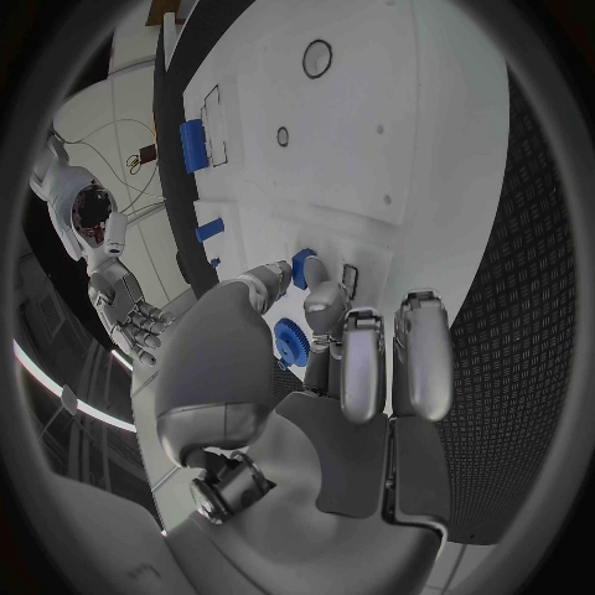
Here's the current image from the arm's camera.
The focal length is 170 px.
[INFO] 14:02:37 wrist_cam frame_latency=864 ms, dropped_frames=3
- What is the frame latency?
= 864 ms
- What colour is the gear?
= The gear is blue.
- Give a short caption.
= Robot hand gripping a part over a white board
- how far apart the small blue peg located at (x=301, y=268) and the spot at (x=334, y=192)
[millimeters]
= 49
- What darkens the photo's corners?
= Fisheye lens vignetting
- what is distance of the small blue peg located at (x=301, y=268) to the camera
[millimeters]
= 125
